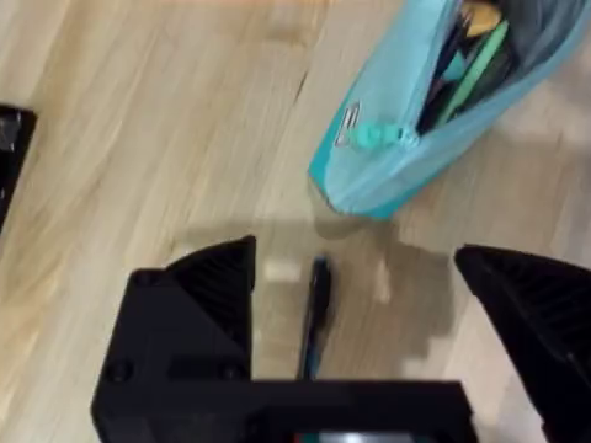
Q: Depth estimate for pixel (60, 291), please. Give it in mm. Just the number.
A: 366
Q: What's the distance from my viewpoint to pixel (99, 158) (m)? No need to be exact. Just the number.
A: 0.38
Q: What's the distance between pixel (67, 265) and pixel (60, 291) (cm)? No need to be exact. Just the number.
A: 2
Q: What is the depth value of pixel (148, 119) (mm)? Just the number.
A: 384
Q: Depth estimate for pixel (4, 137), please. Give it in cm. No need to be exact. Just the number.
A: 37
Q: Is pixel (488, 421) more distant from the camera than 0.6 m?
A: No
